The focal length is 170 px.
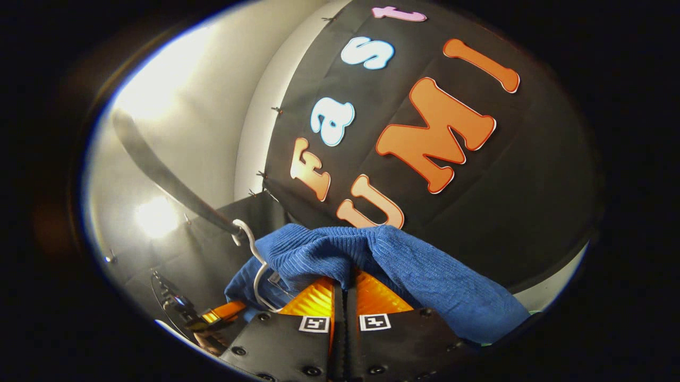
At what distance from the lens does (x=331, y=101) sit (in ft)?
2.283

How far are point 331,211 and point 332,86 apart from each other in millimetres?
705

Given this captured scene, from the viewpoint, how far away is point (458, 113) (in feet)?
1.314

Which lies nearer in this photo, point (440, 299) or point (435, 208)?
point (440, 299)

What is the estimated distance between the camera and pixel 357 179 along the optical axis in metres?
0.721

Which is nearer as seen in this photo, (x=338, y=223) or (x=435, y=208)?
(x=435, y=208)

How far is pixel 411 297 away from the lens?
0.367 ft

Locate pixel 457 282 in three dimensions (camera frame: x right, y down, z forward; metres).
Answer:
(0.092, 0.079, 0.095)

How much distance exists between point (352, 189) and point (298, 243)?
23.98 inches

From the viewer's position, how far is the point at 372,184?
697 mm

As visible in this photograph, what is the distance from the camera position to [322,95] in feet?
2.341

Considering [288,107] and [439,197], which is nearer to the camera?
[439,197]

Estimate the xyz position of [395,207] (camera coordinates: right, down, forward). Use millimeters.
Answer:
(223, 56, 678)

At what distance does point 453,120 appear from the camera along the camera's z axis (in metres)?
0.423

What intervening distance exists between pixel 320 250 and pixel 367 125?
0.644m

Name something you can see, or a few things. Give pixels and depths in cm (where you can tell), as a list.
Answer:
- blue garment (414,265): 11.6 cm
- rail (170,178)
- hanger hook (251,241)

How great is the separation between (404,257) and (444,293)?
2.01 inches

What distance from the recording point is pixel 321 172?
817mm
